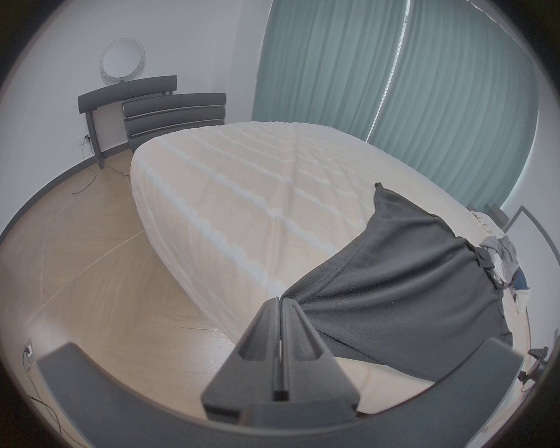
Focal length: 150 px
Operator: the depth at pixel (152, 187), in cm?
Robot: 21.5 cm
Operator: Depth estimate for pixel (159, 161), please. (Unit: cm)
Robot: 24.3 cm
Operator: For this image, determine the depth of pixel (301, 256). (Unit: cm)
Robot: 15.7 cm
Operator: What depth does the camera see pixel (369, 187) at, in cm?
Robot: 32.3 cm
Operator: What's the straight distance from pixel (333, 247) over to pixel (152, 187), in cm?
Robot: 30.6 cm
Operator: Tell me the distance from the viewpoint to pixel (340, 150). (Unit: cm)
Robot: 53.1 cm
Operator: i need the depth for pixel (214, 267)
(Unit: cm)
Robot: 15.0 cm
